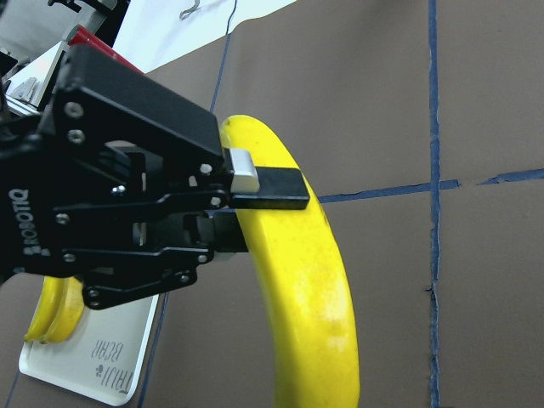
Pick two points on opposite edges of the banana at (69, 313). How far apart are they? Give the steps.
Actual size: about 4.3 cm
Edge pixels: (57, 309), (79, 318)
Size in the image = sqrt((79 - 57)^2 + (318 - 309)^2) = 24 px
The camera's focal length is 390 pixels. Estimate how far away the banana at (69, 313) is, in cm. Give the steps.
Depth = focal length * actual size / size in the image = 390 * 4.3 / 24 = 69.9 cm
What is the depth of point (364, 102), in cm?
52.3
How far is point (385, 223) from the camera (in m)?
0.44
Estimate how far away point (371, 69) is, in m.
0.54
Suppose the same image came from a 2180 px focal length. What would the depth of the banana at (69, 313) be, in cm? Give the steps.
Depth = focal length * actual size / size in the image = 2180 * 4.3 / 24 = 390.6 cm
